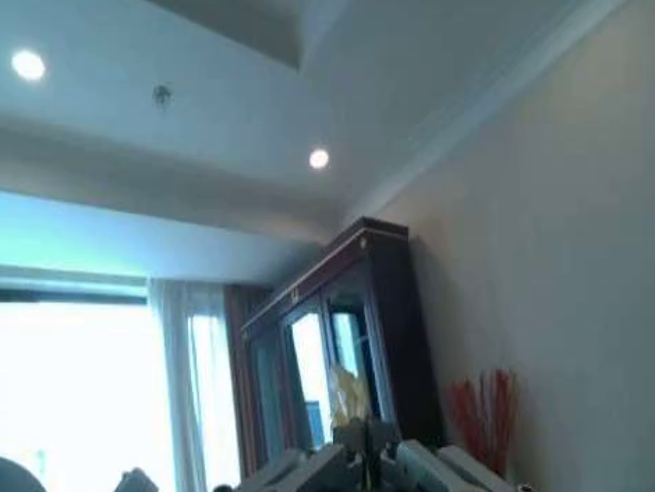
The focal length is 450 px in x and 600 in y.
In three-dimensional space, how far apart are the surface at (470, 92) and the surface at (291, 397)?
193 centimeters.

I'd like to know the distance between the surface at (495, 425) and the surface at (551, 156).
108 centimeters.

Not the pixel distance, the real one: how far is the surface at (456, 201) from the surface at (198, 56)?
157 centimeters.

